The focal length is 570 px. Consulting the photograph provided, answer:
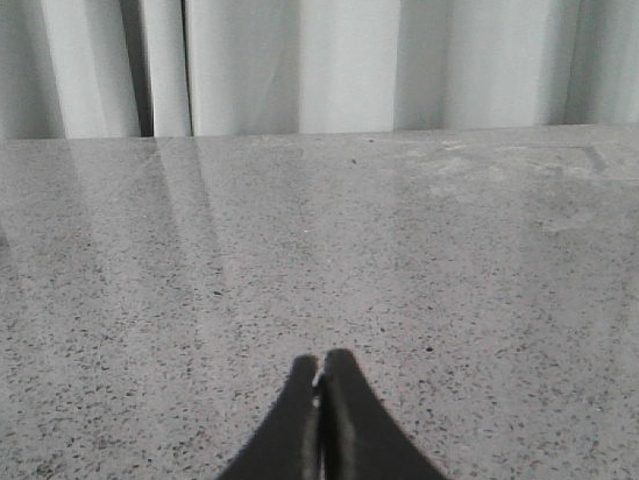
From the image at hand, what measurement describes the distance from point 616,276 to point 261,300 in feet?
0.670

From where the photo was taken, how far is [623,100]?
64.0 cm

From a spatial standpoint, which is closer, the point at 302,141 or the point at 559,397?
the point at 559,397

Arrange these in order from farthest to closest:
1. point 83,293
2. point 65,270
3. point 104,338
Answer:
point 65,270, point 83,293, point 104,338

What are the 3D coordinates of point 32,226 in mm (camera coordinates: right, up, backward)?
(-213, 10, -429)

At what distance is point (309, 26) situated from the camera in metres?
0.611

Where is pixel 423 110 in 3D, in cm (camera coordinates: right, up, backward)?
(11.9, 14.9, -65.7)

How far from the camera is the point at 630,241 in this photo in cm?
37.3

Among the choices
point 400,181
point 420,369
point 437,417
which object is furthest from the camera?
point 400,181

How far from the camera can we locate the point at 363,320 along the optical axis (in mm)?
298

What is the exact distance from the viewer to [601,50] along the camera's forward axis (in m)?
0.627

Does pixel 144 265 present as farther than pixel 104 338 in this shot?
Yes

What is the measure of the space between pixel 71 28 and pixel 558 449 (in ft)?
1.996

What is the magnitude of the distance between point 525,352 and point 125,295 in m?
0.219

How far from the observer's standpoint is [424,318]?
298mm

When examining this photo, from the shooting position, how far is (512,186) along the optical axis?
474 millimetres

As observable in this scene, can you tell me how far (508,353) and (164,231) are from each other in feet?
0.836

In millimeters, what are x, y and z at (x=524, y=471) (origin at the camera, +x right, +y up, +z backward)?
(73, -83, -207)

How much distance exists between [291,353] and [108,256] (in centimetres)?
16.7

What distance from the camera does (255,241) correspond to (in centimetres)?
39.3

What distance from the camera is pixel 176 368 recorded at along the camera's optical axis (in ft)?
0.879

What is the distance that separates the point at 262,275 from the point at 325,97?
1.147ft

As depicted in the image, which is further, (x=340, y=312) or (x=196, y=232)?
(x=196, y=232)
